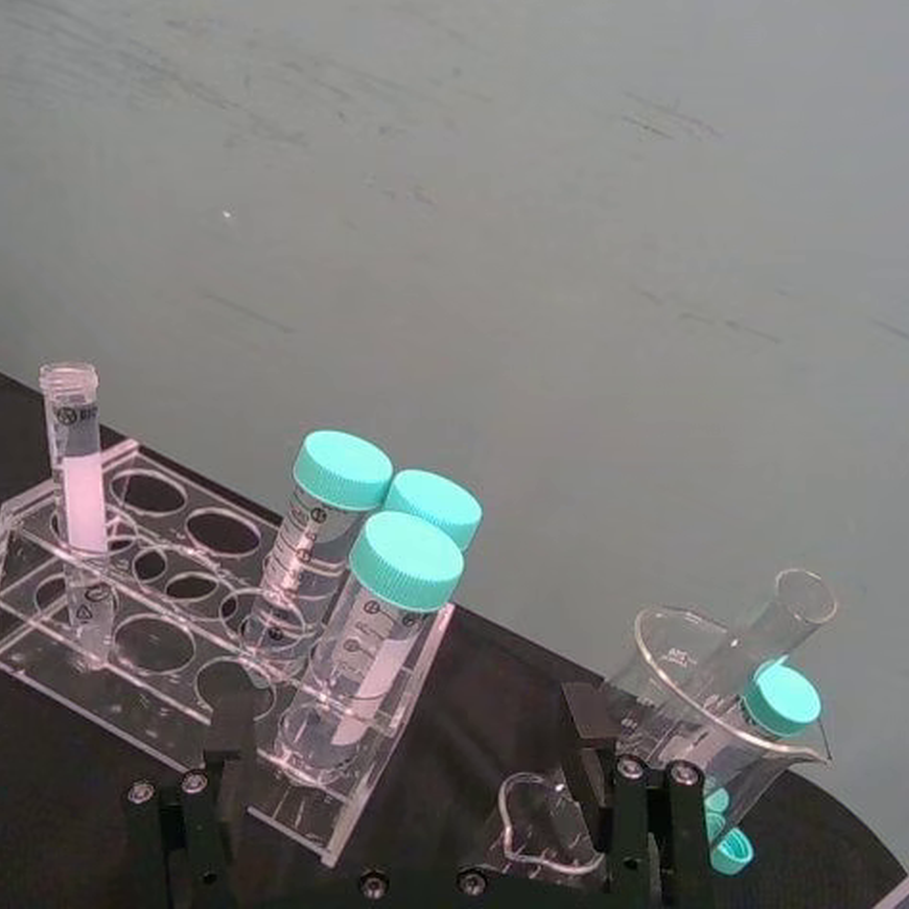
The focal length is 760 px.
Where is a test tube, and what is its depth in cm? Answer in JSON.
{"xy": [407, 564], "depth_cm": 21.6}
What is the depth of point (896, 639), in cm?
69.8
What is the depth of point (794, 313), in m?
0.630
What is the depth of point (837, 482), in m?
0.666
